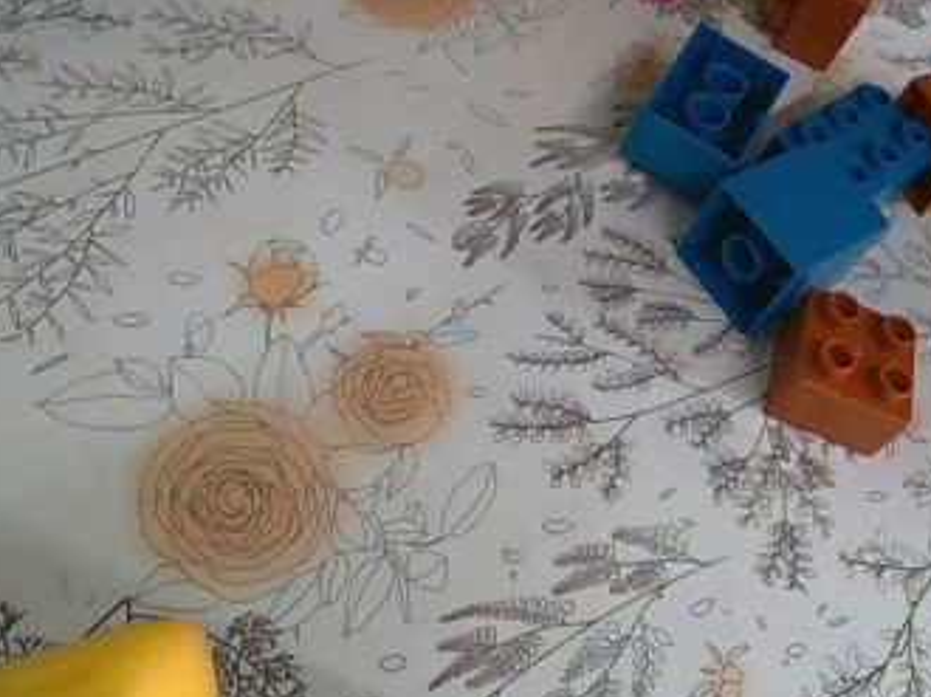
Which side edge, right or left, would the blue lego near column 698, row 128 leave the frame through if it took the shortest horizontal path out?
right

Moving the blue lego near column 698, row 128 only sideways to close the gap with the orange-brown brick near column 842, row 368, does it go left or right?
right

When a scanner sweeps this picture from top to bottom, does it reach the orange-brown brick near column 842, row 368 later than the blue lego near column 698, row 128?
yes

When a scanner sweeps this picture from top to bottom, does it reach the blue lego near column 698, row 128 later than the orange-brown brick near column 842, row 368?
no

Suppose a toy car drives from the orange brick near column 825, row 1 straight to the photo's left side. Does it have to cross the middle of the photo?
yes

